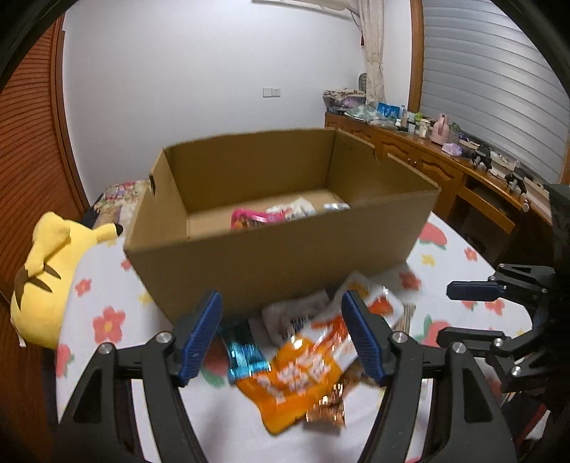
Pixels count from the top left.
The pink packet at (249,217) vs the cluttered wooden dresser at (427,160): is the first one nearer the camera? True or false?
Answer:
True.
depth of the teal foil wrapper at (243,352)
No need to be exact. Answer in a sentence.
Answer:
Its depth is about 0.17 m.
What is the depth separation between the orange packet at (296,384) and the white packet at (294,208), the farther of the two? No need to be exact. Answer in a sentence.
Answer:
It's 0.21 m deeper.
What's the camera depth reading for the white-and-orange bag at (377,303)? No need to be exact. Tell me briefly.
Answer:
Maybe 0.19 m.
How far does the spot at (137,324) lie from the point of view of this shot? No need to be exact. Answer in a sentence.
Answer:
I'd estimate 0.19 m.
What is the depth value of the cardboard box at (270,256)? No need to be exact. Answer in a sentence.
Answer:
It's 0.16 m away.
Now determine: the spot at (221,212) or the spot at (189,126), which is farther from the camera? Answer in a sentence.
Answer:
It would be the spot at (189,126).
Depth of the spot at (257,71) from the viewer? No need to be exact. Tell me briefly.
Answer:
Estimated at 1.50 m.
